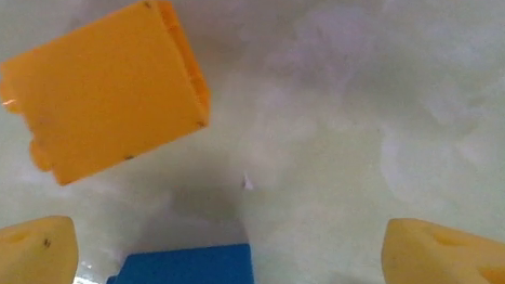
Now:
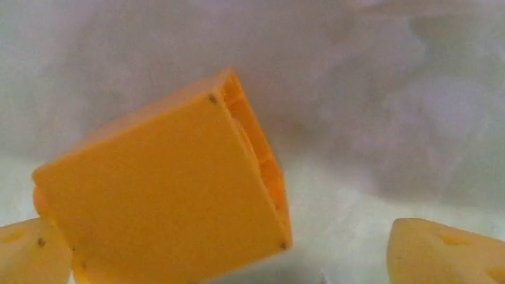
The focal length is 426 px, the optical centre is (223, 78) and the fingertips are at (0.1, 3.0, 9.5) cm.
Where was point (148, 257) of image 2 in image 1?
[92, 131]
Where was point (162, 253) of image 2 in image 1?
[104, 127]
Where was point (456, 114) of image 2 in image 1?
[347, 35]
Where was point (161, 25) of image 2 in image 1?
out of view
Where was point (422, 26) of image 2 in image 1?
out of view
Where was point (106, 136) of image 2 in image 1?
[61, 36]
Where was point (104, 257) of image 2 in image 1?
[57, 136]
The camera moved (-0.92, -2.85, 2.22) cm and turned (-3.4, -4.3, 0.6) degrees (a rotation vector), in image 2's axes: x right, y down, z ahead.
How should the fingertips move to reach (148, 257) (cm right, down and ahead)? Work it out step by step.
Same point in image 1: (92, 131)
Lens distortion: small
Corrected for the turn = (92, 131) rotated by (3.4, 4.3, -0.6) degrees = (127, 106)
Disparity in y = 106 - 257 = -151 px
Pixels from centre = 106 - 78 = 28 px
Depth = (focal length * move down - pixels from centre * move ahead) / disparity = (426 * (-2.85) - 28 * 2.22) / (-151) = (-1214.1 - 62.16) / (-151) = -1276.26 / (-151) = 8.5 cm
Right of the camera = (x - centre x) * depth / focal length = (148 - 223) * 8.5 / 426 = -1.5 cm
Down from the camera = (y - centre y) * depth / focal length = (257 - 78) * 8.5 / 426 = 3.6 cm
From the fingertips = (right, down, depth) - fingertips = (-1.5, 3.6, 8.5) - (0.1, 3.0, 9.5) = (-1.6, 0.6, -1.0) cm
Would closing now pinch that exact spot? yes
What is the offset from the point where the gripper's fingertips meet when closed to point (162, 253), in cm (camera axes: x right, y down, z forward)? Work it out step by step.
Same point in image 1: (104, 127)
Lens distortion: small
Corrected for the turn = (104, 127) rotated by (3.4, 4.3, -0.6) degrees = (139, 102)
Disparity in y = 102 - 253 = -151 px
Pixels from centre = 102 - 78 = 24 px
Depth = (focal length * move down - pixels from centre * move ahead) / disparity = (426 * (-2.85) - 24 * 2.22) / (-151) = (-1214.1 - 53.28) / (-151) = -1267.38 / (-151) = 8.4 cm
Right of the camera = (x - centre x) * depth / focal length = (162 - 223) * 8.4 / 426 = -1.2 cm
Down from the camera = (y - centre y) * depth / focal length = (253 - 78) * 8.4 / 426 = 3.5 cm
From the fingertips = (right, down, depth) - fingertips = (-1.2, 3.5, 8.4) - (0.1, 3.0, 9.5) = (-1.3, 0.5, -1.1) cm
Would closing now pinch that exact spot? yes
